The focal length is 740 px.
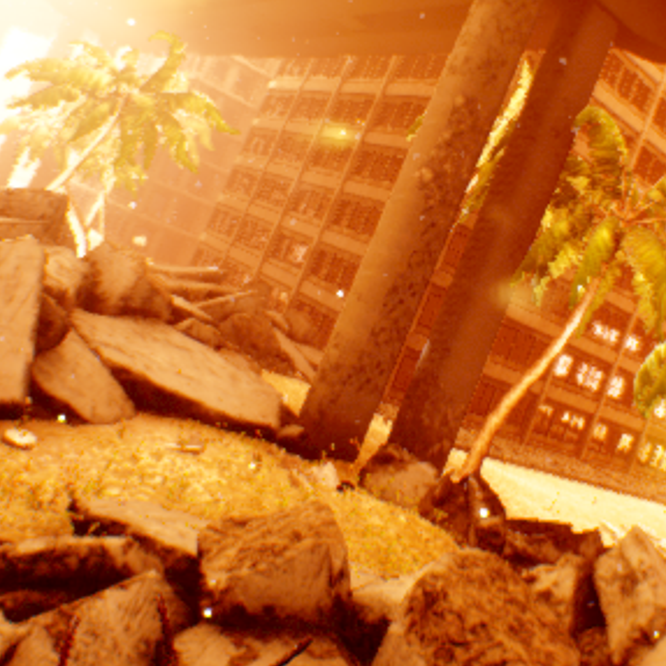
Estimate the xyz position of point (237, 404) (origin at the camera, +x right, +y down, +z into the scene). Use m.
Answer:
(-1.95, 1.40, 16.87)

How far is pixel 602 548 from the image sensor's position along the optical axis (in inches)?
572

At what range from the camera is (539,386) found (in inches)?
1524

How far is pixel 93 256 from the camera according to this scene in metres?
18.9

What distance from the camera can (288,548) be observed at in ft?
23.4

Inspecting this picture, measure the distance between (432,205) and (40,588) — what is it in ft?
40.5

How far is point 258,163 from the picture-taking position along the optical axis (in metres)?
50.1

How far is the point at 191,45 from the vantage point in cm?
5291

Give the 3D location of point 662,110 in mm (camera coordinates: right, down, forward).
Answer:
(19885, -13368, 41247)

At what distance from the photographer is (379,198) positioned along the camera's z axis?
3777 centimetres

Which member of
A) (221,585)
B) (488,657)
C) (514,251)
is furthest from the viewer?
(514,251)

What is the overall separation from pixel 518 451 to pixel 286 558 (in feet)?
98.4

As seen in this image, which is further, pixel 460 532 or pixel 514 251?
pixel 514 251

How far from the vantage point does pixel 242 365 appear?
2070 cm

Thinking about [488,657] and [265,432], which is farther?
[265,432]

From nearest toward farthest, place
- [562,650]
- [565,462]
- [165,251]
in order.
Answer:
[562,650] → [565,462] → [165,251]

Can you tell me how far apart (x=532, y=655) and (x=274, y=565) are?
2.50 m

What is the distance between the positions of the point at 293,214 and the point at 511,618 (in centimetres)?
4009

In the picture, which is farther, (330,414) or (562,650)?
(330,414)

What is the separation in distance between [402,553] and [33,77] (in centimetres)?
2507

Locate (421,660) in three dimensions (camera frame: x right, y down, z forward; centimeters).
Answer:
(63, 212, 538)

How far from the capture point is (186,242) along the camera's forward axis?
65.4 metres

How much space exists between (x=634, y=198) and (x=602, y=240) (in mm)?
3520
